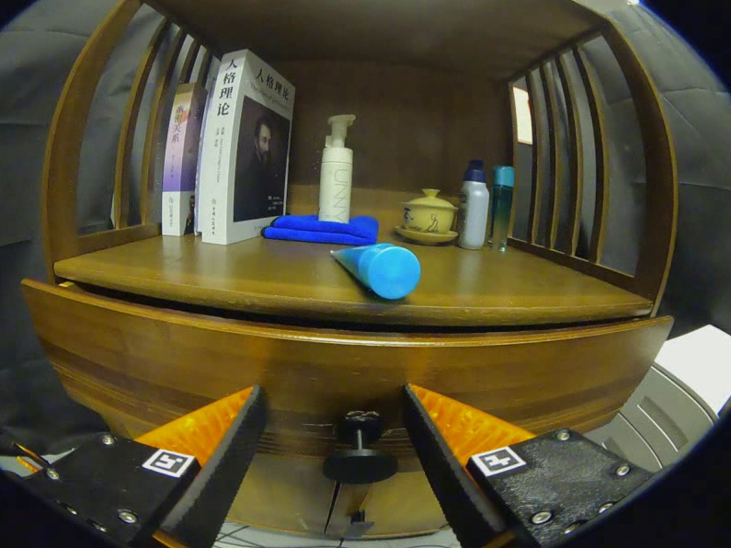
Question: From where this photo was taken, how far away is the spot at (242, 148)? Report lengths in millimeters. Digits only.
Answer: 294

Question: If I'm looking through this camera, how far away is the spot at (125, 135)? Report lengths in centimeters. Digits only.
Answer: 21.5

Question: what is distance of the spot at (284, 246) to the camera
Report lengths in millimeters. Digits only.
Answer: 312

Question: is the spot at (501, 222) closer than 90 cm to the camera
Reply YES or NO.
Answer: YES

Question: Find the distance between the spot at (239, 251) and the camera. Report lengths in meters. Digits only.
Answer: 0.269

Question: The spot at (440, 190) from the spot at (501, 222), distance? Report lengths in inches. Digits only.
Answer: 5.3

